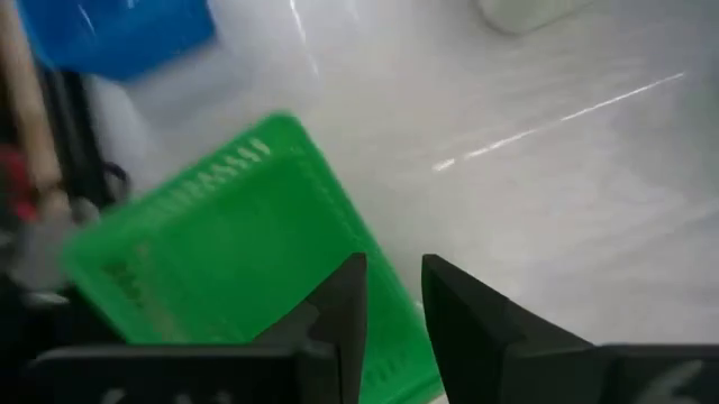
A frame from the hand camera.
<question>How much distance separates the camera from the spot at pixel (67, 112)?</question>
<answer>The camera's distance to the spot at pixel (67, 112) comes out to 10.3 in.</answer>
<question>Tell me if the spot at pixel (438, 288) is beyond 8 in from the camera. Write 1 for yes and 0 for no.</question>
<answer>0</answer>
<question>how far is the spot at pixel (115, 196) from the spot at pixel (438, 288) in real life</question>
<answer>A string stretched from the spot at pixel (438, 288) to the spot at pixel (115, 196) would measure 10.6 in.</answer>
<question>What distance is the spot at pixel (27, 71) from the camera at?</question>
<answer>The estimated depth of the spot at pixel (27, 71) from the camera is 10.5 in.</answer>
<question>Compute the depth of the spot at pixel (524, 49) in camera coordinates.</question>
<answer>The spot at pixel (524, 49) appears at a camera distance of 11.0 in.</answer>
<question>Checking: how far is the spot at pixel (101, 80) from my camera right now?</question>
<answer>The spot at pixel (101, 80) sits 11.0 in from the camera.</answer>
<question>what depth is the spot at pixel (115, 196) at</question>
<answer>The spot at pixel (115, 196) is at a depth of 10.4 in.</answer>
